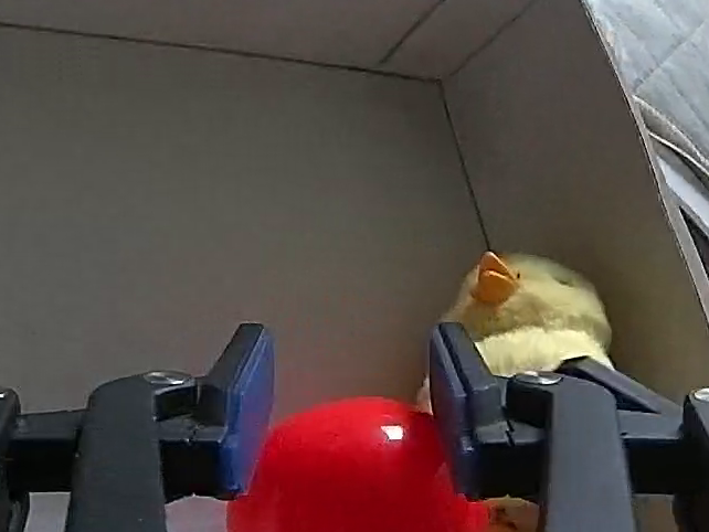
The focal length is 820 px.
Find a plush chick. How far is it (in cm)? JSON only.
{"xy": [535, 315], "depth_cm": 18.9}
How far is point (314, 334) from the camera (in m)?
0.211
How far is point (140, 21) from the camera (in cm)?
22.2
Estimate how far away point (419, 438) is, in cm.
13.5
